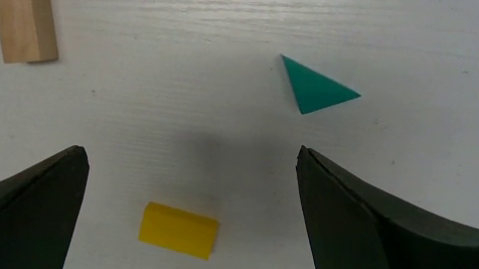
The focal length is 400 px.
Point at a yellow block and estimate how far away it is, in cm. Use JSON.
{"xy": [169, 228], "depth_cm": 26.4}
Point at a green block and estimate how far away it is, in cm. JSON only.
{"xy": [316, 92], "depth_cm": 22.2}
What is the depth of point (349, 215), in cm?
9.7
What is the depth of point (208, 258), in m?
0.278
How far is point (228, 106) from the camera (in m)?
0.254
